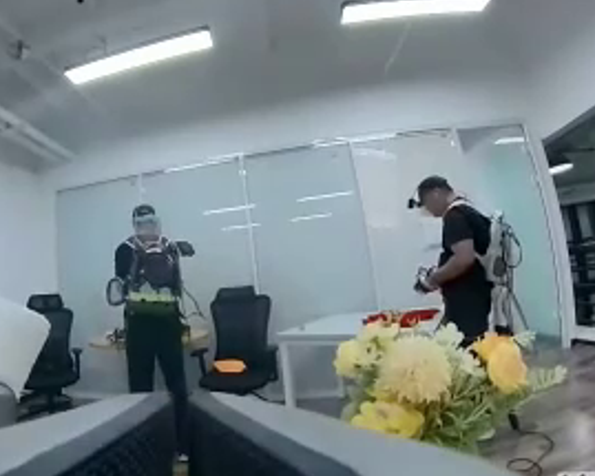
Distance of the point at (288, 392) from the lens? 2.230 m
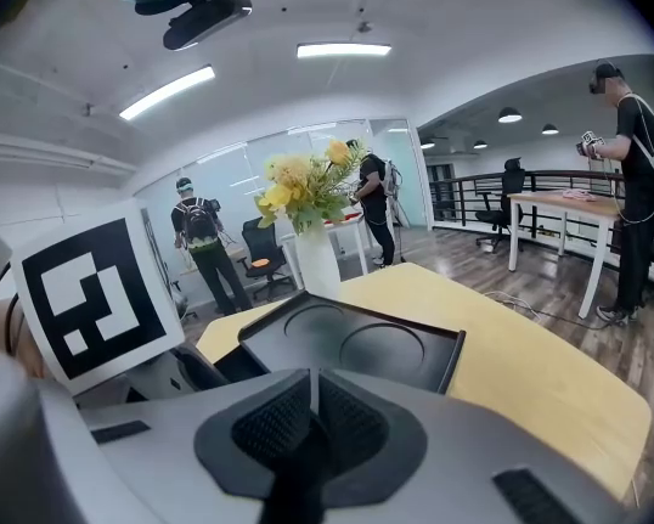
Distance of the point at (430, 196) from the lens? 3.785 m
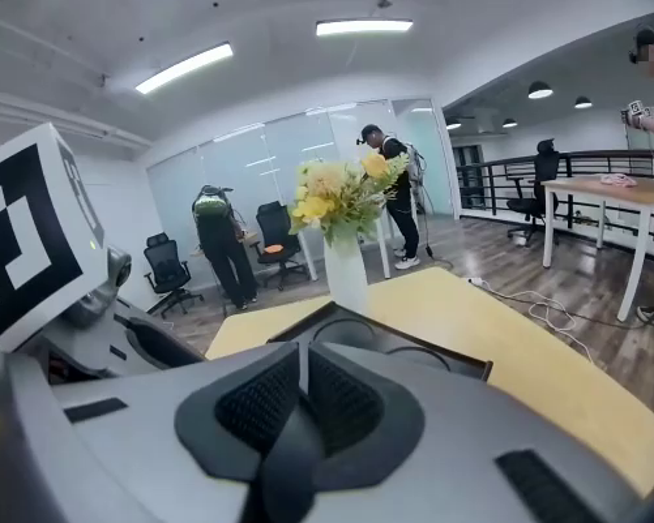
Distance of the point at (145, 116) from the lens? 2.118 m
